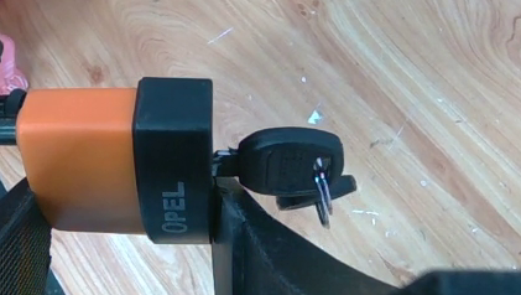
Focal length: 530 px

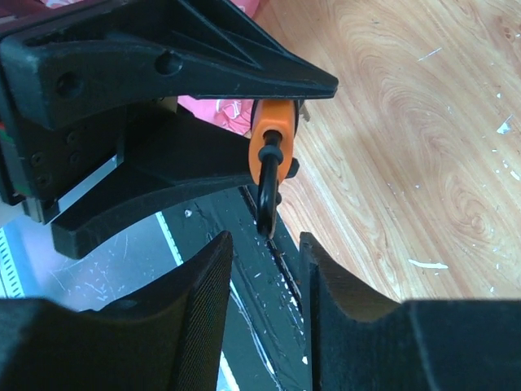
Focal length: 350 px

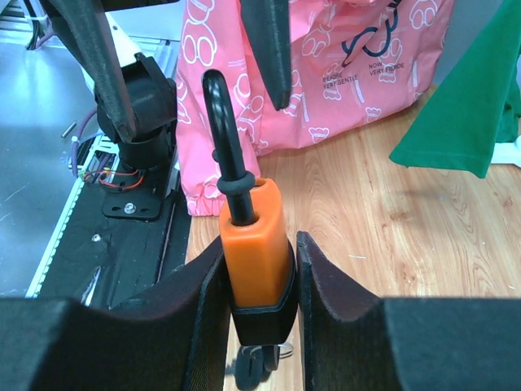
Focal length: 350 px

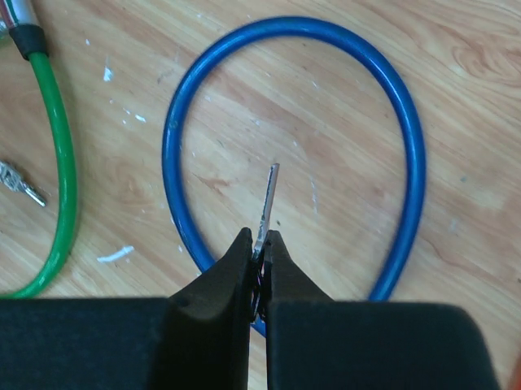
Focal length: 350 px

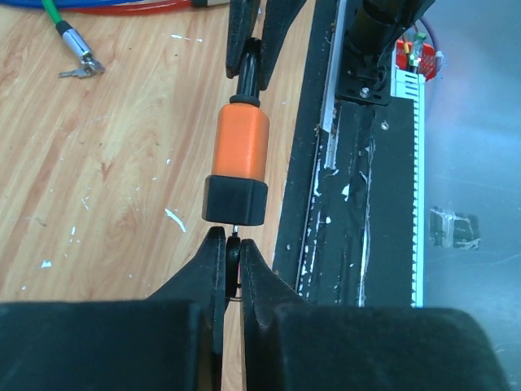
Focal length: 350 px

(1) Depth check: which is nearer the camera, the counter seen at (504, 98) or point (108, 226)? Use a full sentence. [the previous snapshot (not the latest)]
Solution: Of the counter seen at (504, 98) and point (108, 226), the shallower in depth is the counter seen at (504, 98).
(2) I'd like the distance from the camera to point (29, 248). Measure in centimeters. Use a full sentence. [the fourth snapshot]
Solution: The camera sees point (29, 248) at a depth of 29cm.
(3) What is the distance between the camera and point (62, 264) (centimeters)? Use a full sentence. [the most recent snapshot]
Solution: From the lens, point (62, 264) is about 34cm away.
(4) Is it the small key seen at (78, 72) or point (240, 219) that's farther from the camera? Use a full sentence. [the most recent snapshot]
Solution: Ranking the small key seen at (78, 72) and point (240, 219) by depth, the farther comes out as the small key seen at (78, 72).
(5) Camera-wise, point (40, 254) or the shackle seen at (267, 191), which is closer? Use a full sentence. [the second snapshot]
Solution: Depth-wise, of point (40, 254) and the shackle seen at (267, 191), the nearer is the shackle seen at (267, 191).
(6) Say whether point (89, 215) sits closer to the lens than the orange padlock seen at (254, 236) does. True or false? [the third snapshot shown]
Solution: false
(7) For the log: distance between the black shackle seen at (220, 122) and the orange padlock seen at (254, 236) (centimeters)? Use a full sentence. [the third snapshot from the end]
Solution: The real-world distance between the black shackle seen at (220, 122) and the orange padlock seen at (254, 236) is approximately 3cm.
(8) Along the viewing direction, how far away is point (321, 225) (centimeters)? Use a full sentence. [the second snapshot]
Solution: In camera coordinates, point (321, 225) has a depth of 37cm.
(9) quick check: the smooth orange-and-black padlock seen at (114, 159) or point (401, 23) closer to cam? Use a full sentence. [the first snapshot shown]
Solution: Comparing the smooth orange-and-black padlock seen at (114, 159) and point (401, 23), the smaller distance from the camera belongs to the smooth orange-and-black padlock seen at (114, 159).
